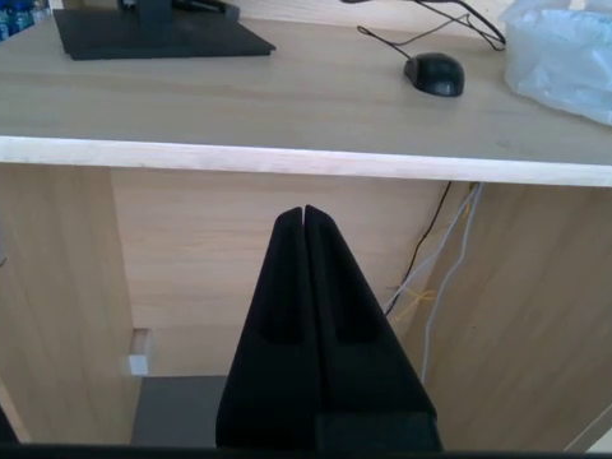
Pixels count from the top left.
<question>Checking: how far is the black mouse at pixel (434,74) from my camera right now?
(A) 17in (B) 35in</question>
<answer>A</answer>
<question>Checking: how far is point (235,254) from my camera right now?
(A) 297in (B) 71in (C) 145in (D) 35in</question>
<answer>D</answer>
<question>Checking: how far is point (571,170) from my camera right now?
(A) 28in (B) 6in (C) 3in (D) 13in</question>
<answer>D</answer>
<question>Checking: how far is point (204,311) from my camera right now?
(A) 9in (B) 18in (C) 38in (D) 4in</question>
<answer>C</answer>
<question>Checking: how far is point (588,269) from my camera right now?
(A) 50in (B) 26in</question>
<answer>B</answer>
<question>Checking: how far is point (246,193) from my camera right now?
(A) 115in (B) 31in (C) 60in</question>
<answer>B</answer>
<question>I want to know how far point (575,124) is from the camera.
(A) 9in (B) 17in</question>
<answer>B</answer>
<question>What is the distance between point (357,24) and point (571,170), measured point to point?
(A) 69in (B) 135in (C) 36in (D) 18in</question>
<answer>D</answer>
